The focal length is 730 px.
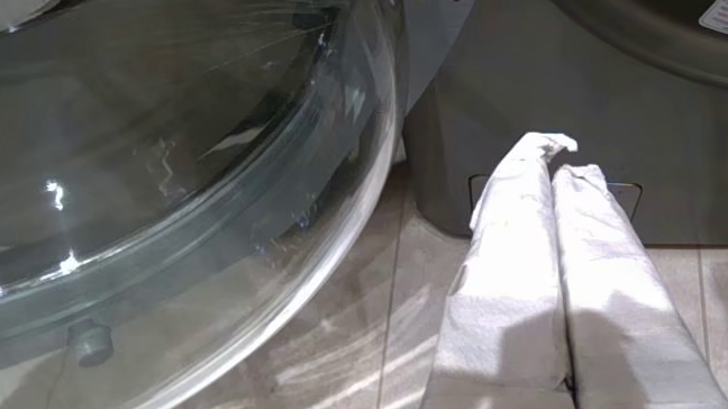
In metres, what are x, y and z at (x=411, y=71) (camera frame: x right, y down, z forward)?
(0.028, -0.074, 0.411)

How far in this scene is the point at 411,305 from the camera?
0.803 m

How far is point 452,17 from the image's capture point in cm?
39.8

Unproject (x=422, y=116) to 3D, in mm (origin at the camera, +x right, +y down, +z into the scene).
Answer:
(53, -76, 635)

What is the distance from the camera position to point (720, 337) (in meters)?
0.724

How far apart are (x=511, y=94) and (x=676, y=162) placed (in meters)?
0.178

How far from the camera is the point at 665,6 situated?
51.0 centimetres

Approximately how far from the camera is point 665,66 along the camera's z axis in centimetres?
51.6

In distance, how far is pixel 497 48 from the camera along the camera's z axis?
53.4cm

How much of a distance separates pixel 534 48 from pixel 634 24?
0.075 meters

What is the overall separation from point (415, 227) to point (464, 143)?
215 millimetres

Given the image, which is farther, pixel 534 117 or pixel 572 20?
pixel 534 117

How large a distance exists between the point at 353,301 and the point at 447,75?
327mm

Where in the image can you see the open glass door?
(44, 143)

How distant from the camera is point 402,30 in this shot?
0.383m

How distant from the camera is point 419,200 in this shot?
0.804 m
